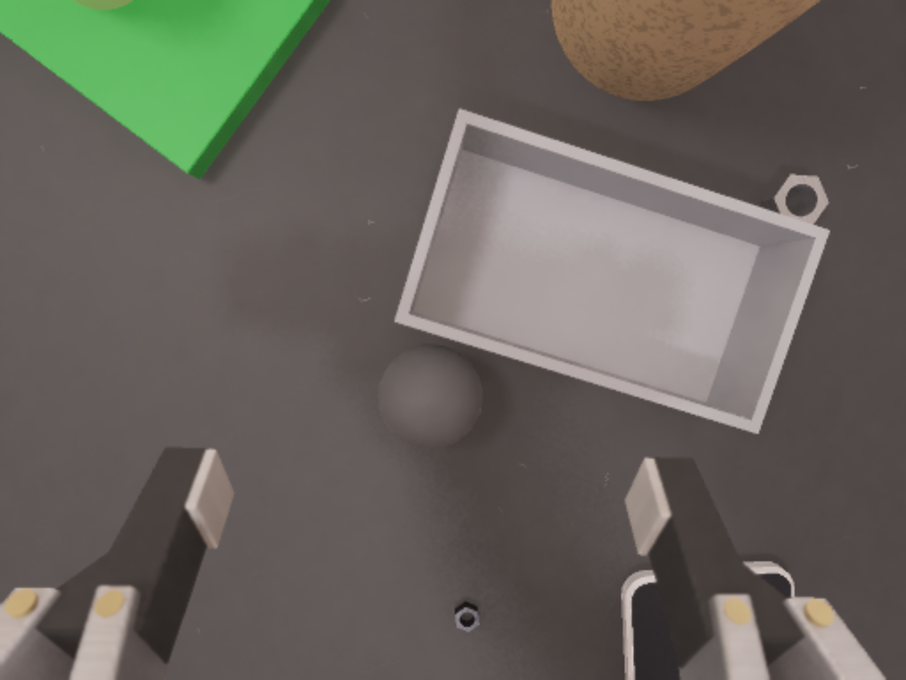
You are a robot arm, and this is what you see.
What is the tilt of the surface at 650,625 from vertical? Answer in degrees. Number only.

90

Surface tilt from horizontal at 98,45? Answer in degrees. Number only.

0

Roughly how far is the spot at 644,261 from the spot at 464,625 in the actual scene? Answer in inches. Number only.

7

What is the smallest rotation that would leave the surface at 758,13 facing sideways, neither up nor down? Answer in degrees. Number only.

1

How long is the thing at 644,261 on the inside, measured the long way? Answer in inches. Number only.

5

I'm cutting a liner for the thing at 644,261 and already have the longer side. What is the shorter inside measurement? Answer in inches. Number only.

3

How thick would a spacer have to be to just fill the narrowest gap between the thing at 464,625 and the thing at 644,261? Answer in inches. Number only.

4

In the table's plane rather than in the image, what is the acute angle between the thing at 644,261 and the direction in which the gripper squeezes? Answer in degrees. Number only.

16

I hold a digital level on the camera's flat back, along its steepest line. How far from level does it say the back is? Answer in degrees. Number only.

5

